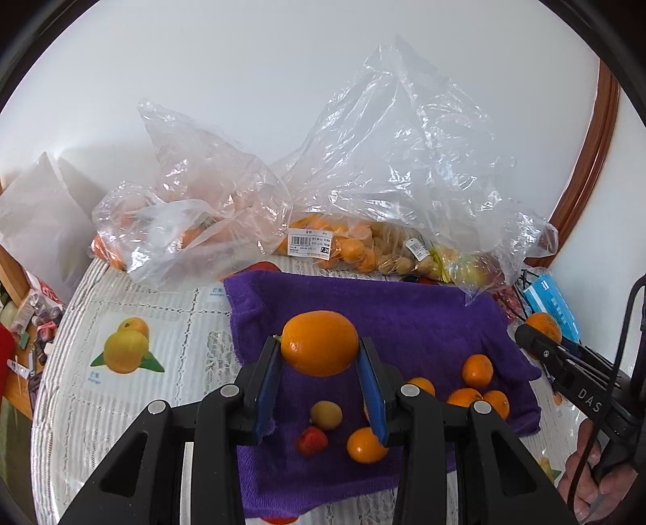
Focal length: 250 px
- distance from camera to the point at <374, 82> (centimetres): 14.0
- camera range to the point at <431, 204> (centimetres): 14.4
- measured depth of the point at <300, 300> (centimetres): 25.9
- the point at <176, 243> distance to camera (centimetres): 20.0
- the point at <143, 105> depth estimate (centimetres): 11.9
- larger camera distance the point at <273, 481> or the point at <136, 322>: point at <136, 322>
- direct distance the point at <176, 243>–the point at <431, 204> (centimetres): 21.2
